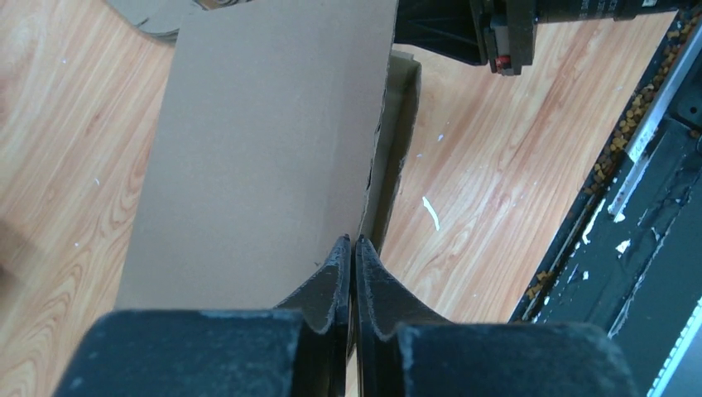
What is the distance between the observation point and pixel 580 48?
33.5cm

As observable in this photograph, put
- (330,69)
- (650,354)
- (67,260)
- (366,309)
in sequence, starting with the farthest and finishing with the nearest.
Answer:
(67,260) > (650,354) > (330,69) > (366,309)

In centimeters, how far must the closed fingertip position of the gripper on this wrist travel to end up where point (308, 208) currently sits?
4.6

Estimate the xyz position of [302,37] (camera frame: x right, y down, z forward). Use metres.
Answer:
(-0.032, -0.095, 0.206)

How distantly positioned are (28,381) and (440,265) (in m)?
0.409

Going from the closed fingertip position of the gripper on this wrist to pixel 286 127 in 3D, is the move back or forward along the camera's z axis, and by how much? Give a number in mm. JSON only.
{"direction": "forward", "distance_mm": 54}

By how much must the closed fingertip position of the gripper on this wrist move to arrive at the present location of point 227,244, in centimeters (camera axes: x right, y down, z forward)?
(-7.7, 0.9, 6.7)

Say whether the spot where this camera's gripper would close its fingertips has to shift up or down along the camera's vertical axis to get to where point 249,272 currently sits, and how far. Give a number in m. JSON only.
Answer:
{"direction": "down", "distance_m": 0.023}

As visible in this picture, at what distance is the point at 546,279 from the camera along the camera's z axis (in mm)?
331

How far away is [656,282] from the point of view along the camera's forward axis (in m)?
0.322

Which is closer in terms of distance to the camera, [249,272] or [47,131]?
[249,272]

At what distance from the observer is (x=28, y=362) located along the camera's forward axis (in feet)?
1.121

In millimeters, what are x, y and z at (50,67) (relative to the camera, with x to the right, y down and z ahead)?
(-305, -133, 351)

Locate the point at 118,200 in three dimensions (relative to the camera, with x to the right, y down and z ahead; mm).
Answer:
(-232, -1, 344)

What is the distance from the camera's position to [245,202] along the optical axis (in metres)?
0.213

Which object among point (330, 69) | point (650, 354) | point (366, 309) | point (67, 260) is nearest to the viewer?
point (366, 309)

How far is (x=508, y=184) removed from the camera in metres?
0.333

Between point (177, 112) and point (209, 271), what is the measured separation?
0.406ft

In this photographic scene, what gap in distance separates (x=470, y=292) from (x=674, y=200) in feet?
0.673

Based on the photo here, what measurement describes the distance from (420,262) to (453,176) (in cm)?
8.6

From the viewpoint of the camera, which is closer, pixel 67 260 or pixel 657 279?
pixel 657 279

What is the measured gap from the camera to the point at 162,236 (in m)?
0.251

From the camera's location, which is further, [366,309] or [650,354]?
[650,354]

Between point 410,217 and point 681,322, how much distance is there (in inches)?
10.28

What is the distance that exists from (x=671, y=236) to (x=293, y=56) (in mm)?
363

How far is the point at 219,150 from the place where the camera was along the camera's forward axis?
23.1cm

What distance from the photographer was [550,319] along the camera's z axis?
1.073 ft
